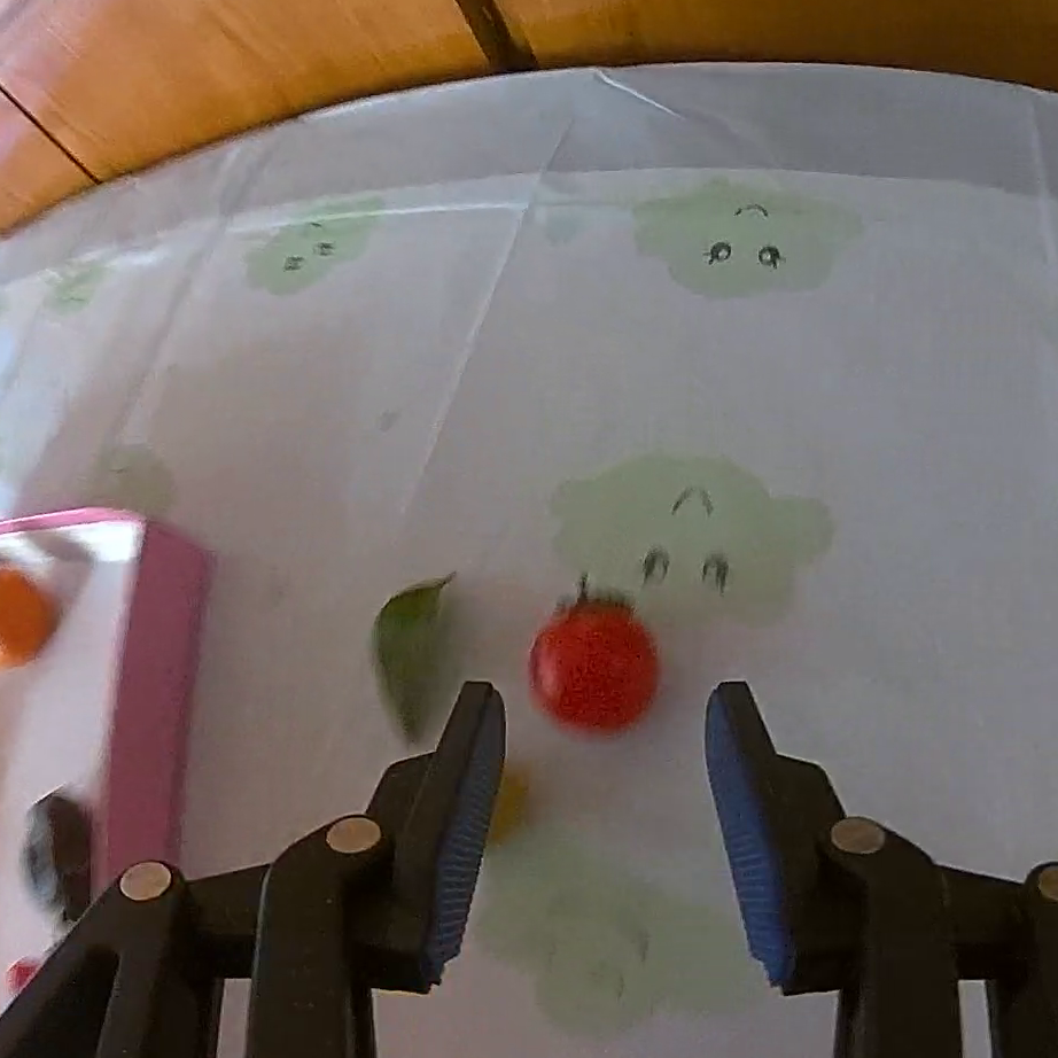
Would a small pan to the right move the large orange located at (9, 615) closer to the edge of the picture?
yes
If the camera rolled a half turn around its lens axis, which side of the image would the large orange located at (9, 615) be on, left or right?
right
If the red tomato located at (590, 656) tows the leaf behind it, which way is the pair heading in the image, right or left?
right
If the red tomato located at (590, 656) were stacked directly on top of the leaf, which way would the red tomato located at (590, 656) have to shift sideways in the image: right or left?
left
